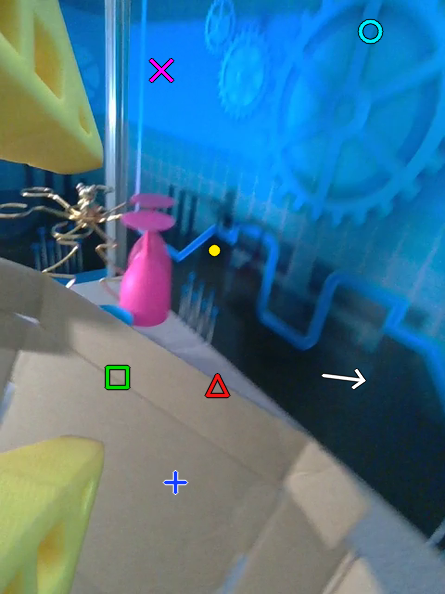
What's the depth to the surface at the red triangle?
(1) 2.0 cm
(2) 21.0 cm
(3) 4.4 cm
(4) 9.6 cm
2
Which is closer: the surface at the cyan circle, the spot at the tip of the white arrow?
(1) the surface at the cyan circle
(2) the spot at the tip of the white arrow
1
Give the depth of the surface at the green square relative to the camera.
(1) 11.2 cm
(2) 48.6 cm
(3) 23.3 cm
3
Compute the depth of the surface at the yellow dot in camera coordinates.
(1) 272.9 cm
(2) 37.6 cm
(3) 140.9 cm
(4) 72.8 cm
4
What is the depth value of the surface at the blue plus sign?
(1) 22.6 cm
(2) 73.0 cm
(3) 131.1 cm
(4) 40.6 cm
1
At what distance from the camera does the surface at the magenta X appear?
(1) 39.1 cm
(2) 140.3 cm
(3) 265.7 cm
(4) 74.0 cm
4
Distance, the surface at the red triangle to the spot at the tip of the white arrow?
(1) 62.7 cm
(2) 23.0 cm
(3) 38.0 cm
3
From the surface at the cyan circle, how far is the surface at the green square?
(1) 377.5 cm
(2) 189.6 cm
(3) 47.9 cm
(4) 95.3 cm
3
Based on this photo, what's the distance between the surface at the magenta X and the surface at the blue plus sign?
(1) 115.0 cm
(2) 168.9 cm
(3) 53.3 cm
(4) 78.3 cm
4
